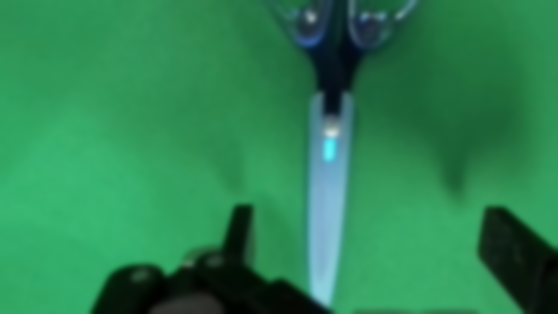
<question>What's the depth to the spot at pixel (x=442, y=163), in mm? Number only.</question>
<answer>172</answer>
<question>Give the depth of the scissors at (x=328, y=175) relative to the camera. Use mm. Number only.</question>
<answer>171</answer>
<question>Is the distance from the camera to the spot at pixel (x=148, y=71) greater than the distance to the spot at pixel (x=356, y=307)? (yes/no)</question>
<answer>no</answer>
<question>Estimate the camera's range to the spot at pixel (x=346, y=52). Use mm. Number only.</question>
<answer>149</answer>
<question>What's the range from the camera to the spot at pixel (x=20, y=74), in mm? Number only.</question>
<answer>159</answer>
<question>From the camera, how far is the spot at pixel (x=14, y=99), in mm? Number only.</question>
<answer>162</answer>
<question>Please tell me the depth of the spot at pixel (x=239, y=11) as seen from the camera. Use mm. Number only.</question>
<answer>150</answer>
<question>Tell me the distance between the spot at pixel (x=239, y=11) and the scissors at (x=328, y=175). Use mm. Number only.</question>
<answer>71</answer>
